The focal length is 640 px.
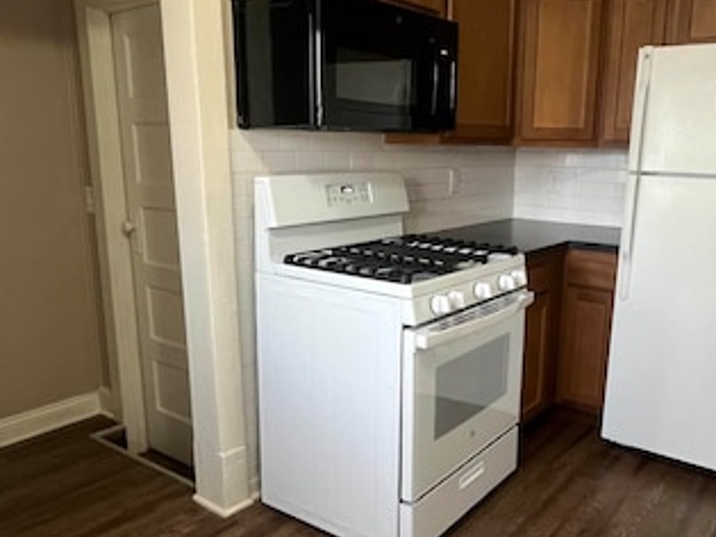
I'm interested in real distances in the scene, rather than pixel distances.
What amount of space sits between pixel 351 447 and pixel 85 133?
6.59 ft

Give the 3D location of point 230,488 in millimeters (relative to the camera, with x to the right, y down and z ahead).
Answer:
(-457, 818, 2408)

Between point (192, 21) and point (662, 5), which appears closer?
point (192, 21)

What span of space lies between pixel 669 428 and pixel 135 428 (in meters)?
2.41

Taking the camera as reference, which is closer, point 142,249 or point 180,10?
point 180,10

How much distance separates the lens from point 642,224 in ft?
8.37

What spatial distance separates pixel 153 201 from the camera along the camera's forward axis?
2.85 metres

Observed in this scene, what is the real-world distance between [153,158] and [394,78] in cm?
113

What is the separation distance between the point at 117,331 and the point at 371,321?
1.59 meters

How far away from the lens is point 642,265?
258 cm

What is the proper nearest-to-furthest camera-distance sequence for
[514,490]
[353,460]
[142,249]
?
[353,460]
[514,490]
[142,249]

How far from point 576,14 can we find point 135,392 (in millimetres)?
2745

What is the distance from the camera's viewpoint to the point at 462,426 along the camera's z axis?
2191 millimetres

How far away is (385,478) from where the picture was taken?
203 cm

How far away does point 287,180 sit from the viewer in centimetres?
234

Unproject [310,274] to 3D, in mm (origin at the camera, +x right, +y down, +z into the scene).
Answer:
(-145, 24, 2152)

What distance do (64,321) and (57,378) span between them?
278 mm

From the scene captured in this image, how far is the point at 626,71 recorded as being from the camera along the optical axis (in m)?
3.04

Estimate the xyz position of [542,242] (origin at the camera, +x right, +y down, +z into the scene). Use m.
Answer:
(0.89, -0.12, 3.00)

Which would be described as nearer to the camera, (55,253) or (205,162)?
(205,162)

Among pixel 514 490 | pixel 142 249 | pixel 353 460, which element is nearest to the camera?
pixel 353 460

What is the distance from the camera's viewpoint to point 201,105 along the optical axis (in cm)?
216

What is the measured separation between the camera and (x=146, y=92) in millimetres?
2789
